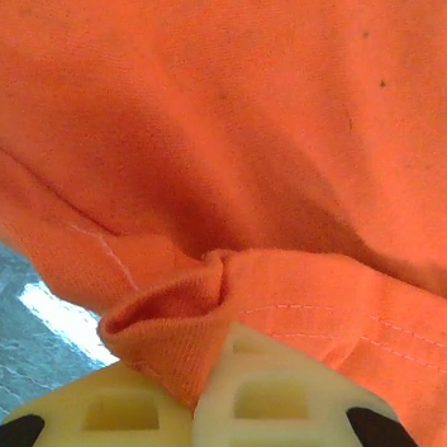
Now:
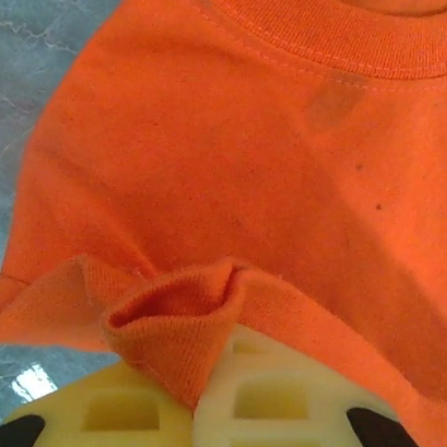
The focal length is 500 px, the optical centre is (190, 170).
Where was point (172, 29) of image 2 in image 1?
out of view
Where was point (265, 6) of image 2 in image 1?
out of view
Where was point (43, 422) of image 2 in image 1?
on the gripper
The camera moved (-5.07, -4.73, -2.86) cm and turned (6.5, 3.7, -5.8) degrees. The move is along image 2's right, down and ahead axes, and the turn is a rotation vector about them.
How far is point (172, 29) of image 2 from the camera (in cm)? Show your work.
In image 1: out of view, so can't triangulate
Depth ≈ 16.5 cm
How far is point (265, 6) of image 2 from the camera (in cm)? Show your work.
In image 1: out of view, so can't triangulate
Depth ≈ 16.7 cm
